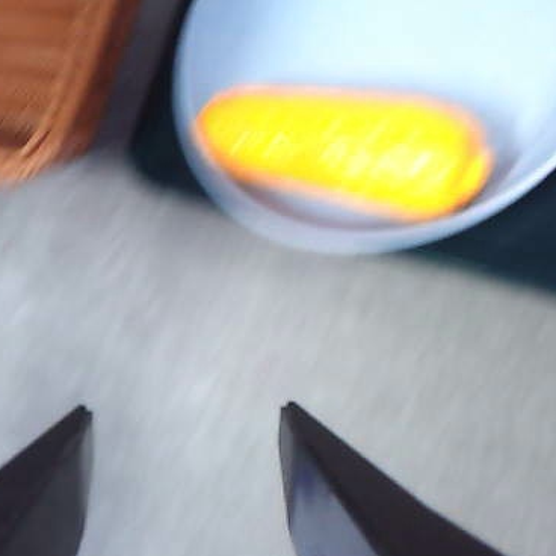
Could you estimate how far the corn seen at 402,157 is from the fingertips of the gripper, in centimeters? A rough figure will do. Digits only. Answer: 18
